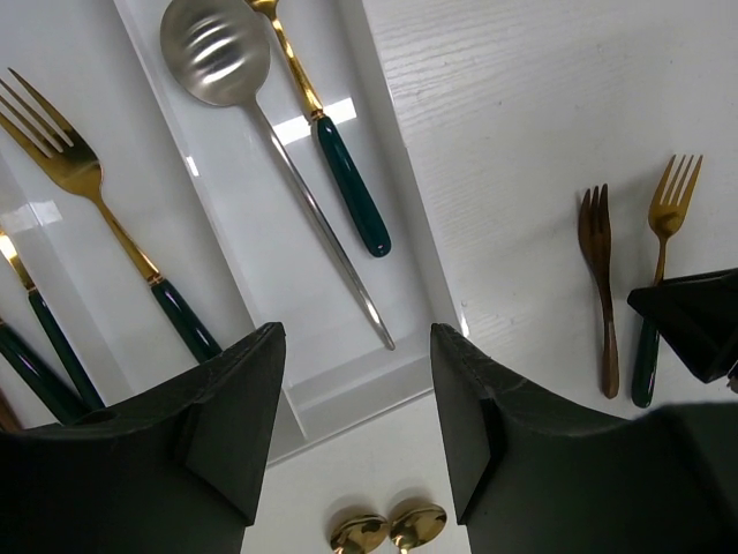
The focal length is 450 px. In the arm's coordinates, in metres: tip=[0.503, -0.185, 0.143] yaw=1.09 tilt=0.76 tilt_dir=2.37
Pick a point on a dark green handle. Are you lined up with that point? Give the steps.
Dark green handle: pixel (364, 214)
Going straight down, the gripper lands at: (308, 279)
Offset right in the picture ≈ 0.031 m
Offset up in the picture ≈ 0.038 m
Picture right, in the arm's axes = (cos(yaw), sin(yaw)) = (cos(1.09), sin(1.09)) = (0.462, 0.887)
Picture up, in the arm's axes = (-sin(yaw), cos(yaw)) = (-0.887, 0.462)
Move = offset right × picture right + offset up × picture up = 0.031 × (0.462, 0.887) + 0.038 × (-0.887, 0.462) = (-0.019, 0.045) m
Goal = tip + move = (0.503, -0.185) + (-0.019, 0.045) = (0.484, -0.140) m
Length of the move = √((-0.019)² + 0.045²) = 0.049 m
Lined up (within 0.02 m)? 0.049 ≥ 0.02, so no
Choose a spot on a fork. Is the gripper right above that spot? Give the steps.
Fork: pixel (65, 156)
Going straight down, the gripper lands at: (308, 279)
Offset right in the picture ≈ -0.115 m
Offset up in the picture ≈ 0.066 m
Picture right, in the arm's axes = (cos(yaw), sin(yaw)) = (cos(1.09), sin(1.09)) = (0.462, 0.887)
Picture up, in the arm's axes = (-sin(yaw), cos(yaw)) = (-0.887, 0.462)
Move = offset right × picture right + offset up × picture up = -0.115 × (0.462, 0.887) + 0.066 × (-0.887, 0.462) = (-0.112, -0.072) m
Goal = tip + move = (0.503, -0.185) + (-0.112, -0.072) = (0.391, -0.257) m
Length of the move = √((-0.112)² + (-0.072)²) = 0.133 m
Lined up (within 0.02 m)? 0.133 ≥ 0.02, so no
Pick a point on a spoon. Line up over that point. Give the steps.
Spoon: pixel (213, 39)
Going straight down, the gripper lands at: (308, 279)
Offset right in the picture ≈ -0.044 m
Offset up in the picture ≈ 0.116 m
Picture right, in the arm's axes = (cos(yaw), sin(yaw)) = (cos(1.09), sin(1.09)) = (0.462, 0.887)
Picture up, in the arm's axes = (-sin(yaw), cos(yaw)) = (-0.887, 0.462)
Move = offset right × picture right + offset up × picture up = -0.044 × (0.462, 0.887) + 0.116 × (-0.887, 0.462) = (-0.123, 0.015) m
Goal = tip + move = (0.503, -0.185) + (-0.123, 0.015) = (0.380, -0.170) m
Length of the move = √((-0.123)² + 0.015²) = 0.124 m
Lined up before moving (within 0.02 m)? 0.124 ≥ 0.02, so no
